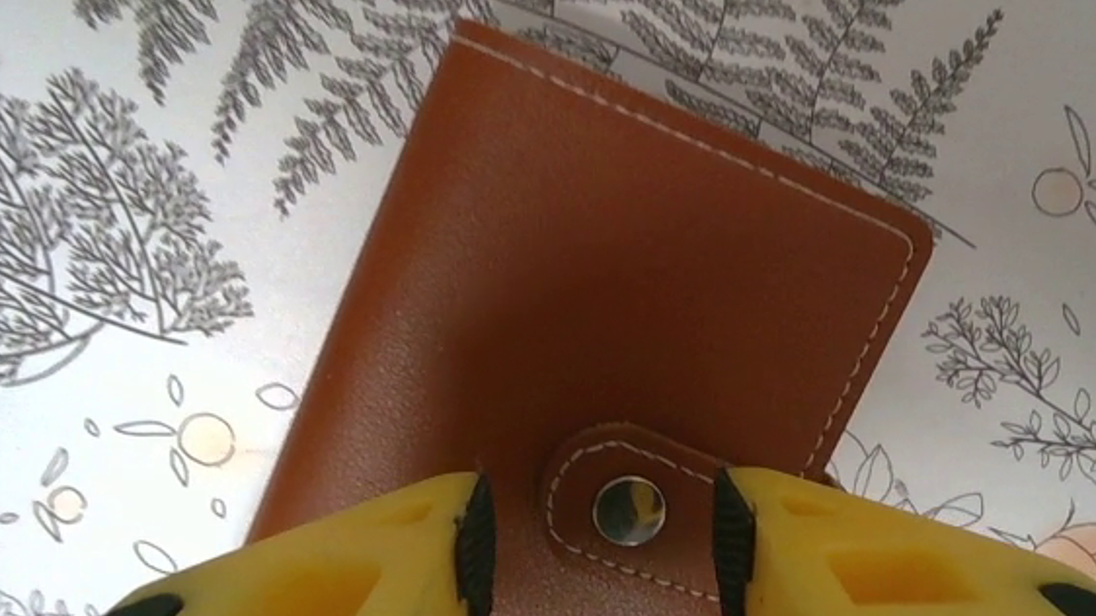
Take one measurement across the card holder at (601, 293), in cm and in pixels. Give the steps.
Actual size ≈ 7.2 cm
Opposite edges: (497, 585), (702, 119)
Apparent size = √((702 - 497)² + (585 - 119)²) = 509 px
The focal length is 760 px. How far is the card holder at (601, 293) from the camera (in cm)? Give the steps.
Depth = focal length × actual size / apparent size = 760 × 7.2 / 509 = 10.8 cm
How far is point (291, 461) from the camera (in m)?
0.110
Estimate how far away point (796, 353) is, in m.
0.106
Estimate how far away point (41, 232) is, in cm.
11.9
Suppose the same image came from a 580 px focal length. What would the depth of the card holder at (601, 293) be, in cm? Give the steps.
Depth = focal length × actual size / apparent size = 580 × 7.2 / 509 = 8.2 cm
